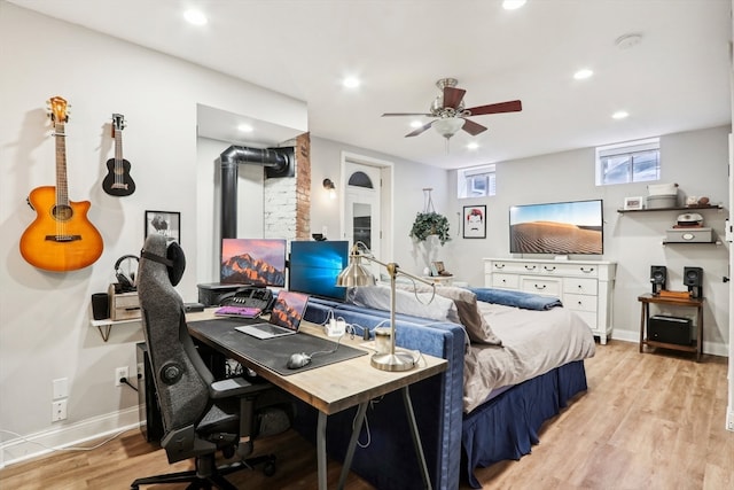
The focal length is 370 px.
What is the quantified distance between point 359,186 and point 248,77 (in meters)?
2.57

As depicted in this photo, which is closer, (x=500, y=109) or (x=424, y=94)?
(x=500, y=109)

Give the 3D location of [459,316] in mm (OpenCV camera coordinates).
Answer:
(517, 399, 2086)

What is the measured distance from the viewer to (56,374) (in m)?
2.23

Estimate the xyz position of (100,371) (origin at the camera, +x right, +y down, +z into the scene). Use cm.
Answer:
(-171, 81, 238)

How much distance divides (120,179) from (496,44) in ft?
8.57

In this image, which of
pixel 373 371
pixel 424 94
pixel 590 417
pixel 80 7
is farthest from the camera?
pixel 424 94

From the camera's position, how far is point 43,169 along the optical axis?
2174mm

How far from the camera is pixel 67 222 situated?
218 centimetres

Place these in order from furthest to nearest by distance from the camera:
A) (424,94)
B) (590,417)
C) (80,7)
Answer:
(424,94) → (590,417) → (80,7)

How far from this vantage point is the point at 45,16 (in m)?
2.20

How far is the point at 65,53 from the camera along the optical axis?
2262 millimetres

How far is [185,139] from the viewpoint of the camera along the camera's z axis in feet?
8.87

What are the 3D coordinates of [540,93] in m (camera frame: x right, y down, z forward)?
(1.54, -1.34, 3.29)

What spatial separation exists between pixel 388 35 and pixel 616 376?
360cm

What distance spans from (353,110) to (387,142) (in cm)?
123

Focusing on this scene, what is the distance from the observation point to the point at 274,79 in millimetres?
3049

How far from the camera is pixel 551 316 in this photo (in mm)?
2861

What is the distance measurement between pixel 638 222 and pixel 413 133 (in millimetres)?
3361

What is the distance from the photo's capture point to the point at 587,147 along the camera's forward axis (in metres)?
5.08

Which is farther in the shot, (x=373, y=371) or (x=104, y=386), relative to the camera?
(x=104, y=386)

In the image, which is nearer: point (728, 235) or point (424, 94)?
point (728, 235)

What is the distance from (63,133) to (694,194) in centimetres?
595
